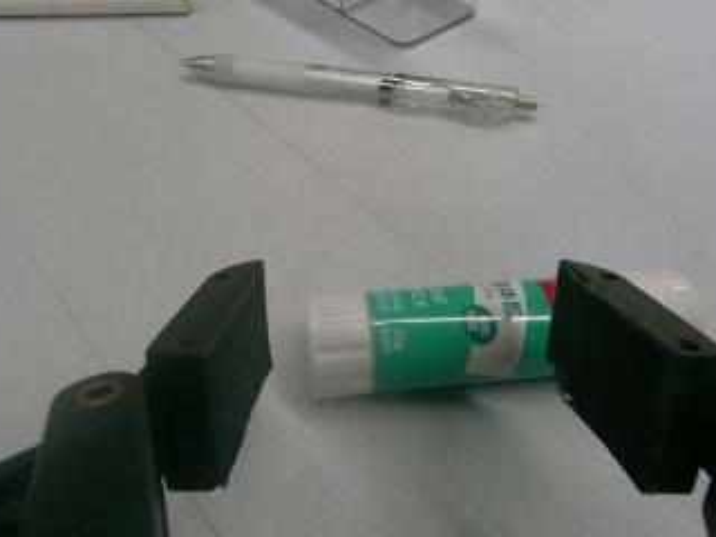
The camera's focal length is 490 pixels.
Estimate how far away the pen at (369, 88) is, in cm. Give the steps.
Physical span ≈ 14.8 cm
Edge pixels: (184, 64), (536, 111)
Apparent span = sqrt((536 - 184)^2 + (111 - 64)^2) = 355 px
Depth = focal length * physical span / apparent span = 490 * 14.8 / 355 = 20.4 cm
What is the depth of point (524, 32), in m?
0.24
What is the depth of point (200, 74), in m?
0.21
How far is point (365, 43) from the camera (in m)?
0.23
